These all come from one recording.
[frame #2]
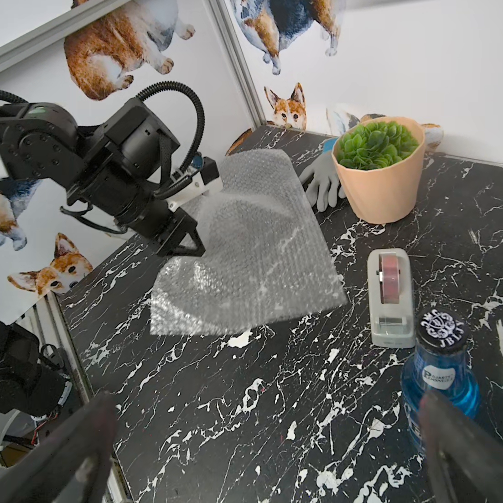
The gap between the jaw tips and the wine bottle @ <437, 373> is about 6 in.
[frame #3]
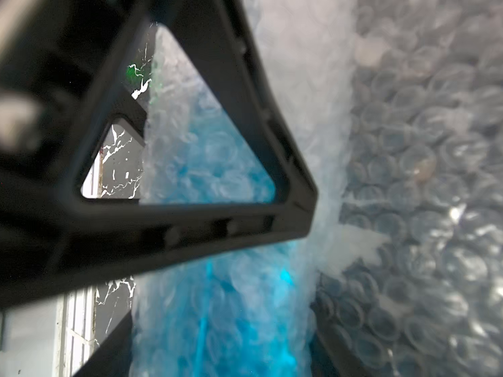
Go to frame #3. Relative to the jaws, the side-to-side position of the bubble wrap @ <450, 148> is 3 in right.
